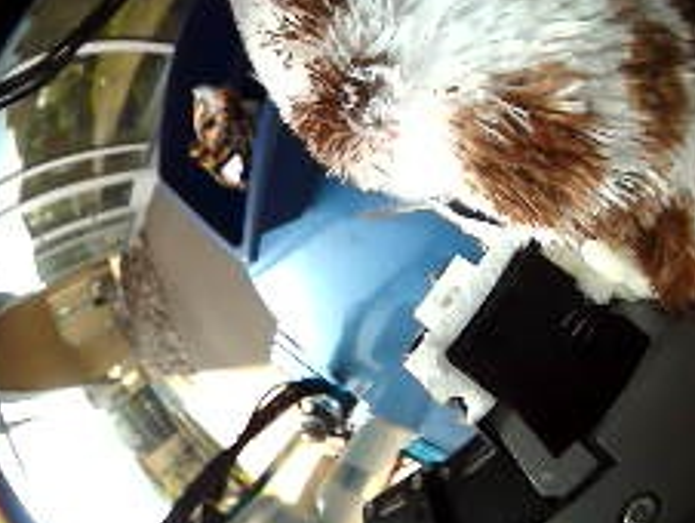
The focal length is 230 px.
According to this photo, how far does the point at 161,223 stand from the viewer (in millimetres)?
2450

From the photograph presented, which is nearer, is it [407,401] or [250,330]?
[407,401]

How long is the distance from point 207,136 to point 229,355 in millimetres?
2844

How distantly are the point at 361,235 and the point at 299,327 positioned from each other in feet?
0.655

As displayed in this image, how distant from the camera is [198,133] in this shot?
0.232 meters

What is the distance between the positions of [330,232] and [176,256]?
2.942 meters

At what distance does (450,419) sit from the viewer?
0.910 feet

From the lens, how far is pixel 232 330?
7.152 ft

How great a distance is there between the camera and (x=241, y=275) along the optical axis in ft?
5.707

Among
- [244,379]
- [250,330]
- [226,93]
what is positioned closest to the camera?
[226,93]

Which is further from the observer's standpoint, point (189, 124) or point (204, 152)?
point (189, 124)

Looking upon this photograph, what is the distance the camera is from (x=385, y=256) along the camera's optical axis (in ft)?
0.790

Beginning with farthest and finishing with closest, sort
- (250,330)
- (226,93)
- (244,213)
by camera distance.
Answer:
(250,330) > (244,213) > (226,93)

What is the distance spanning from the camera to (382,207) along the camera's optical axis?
224 millimetres

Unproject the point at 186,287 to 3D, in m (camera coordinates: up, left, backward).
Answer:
(-0.324, 1.971, -2.545)

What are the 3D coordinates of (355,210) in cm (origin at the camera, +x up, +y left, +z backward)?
(5.3, -0.8, -24.1)

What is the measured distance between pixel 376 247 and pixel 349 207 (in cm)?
5.2

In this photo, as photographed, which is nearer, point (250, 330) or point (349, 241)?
point (349, 241)

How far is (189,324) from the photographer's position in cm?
298.0

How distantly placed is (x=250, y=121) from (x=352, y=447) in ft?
1.670

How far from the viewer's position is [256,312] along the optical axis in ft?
5.901

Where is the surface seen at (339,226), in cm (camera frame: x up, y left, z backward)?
(3.9, 0.9, -25.8)

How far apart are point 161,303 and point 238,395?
2.209 meters
